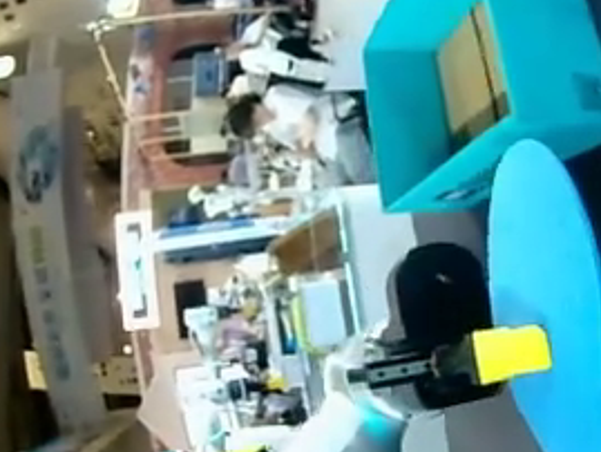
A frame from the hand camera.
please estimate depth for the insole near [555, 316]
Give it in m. 0.19 m.
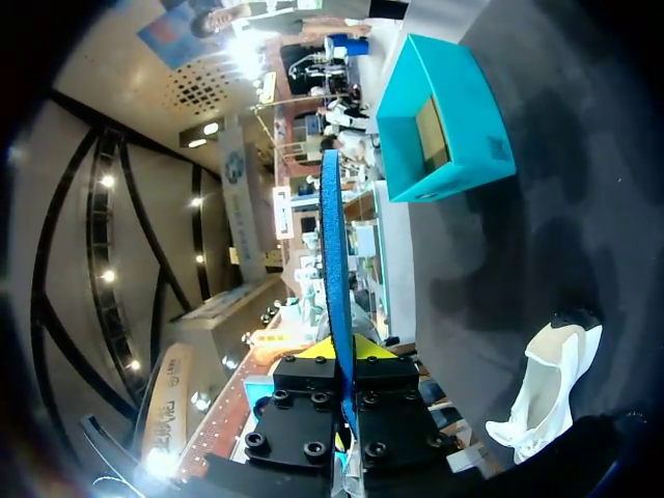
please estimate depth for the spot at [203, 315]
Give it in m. 4.57 m.
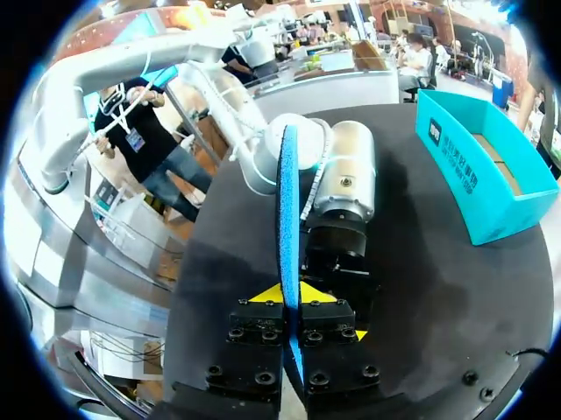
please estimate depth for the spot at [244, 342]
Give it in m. 0.06 m.
